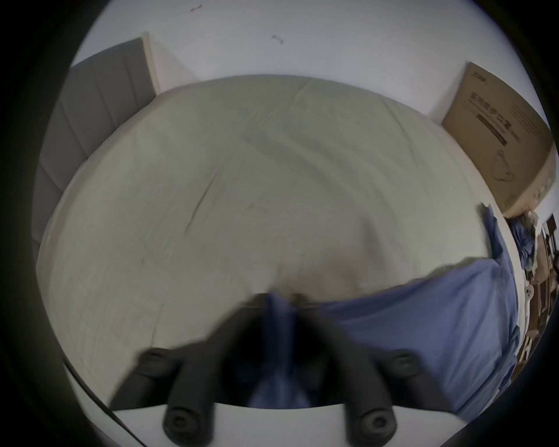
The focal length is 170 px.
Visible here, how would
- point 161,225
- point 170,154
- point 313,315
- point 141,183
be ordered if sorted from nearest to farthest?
point 313,315, point 161,225, point 141,183, point 170,154

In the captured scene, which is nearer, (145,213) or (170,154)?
(145,213)

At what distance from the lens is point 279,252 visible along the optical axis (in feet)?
0.41

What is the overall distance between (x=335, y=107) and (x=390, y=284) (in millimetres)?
352

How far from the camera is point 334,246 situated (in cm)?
13.0

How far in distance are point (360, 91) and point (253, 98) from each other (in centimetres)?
42.8

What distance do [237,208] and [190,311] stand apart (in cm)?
9.6

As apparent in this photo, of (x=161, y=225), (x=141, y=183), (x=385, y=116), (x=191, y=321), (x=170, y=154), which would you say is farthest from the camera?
(x=385, y=116)

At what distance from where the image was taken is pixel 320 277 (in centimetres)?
11.7

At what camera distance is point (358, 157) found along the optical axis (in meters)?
0.19

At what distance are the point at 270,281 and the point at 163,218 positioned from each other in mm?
122

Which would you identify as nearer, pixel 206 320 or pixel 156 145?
pixel 206 320

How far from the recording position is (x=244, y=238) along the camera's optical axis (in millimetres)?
131

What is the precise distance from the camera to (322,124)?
235 millimetres

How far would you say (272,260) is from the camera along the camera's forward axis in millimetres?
123

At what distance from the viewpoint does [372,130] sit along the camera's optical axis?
0.24m

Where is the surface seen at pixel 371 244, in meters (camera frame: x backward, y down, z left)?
(-0.132, 0.018, -0.082)

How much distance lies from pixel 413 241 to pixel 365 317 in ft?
0.30

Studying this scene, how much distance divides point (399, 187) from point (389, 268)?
11.2 centimetres

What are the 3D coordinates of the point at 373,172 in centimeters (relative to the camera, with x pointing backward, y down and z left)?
(-17.9, -6.5, -11.7)

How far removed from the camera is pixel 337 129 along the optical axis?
229 mm

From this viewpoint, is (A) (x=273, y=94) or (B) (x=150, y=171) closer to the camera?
(B) (x=150, y=171)

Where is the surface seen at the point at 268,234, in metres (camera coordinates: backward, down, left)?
(-0.134, 0.008, 0.009)
